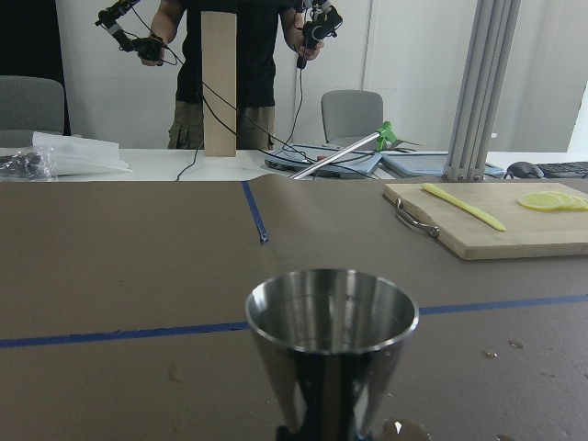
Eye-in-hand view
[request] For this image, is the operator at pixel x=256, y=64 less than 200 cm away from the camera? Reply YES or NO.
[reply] YES.
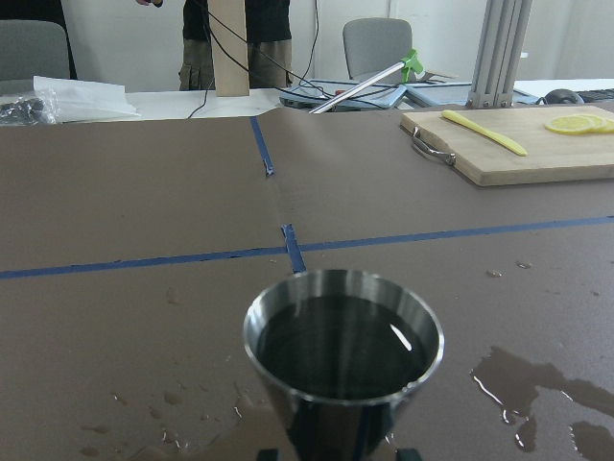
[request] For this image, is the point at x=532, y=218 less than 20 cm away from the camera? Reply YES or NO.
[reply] NO.
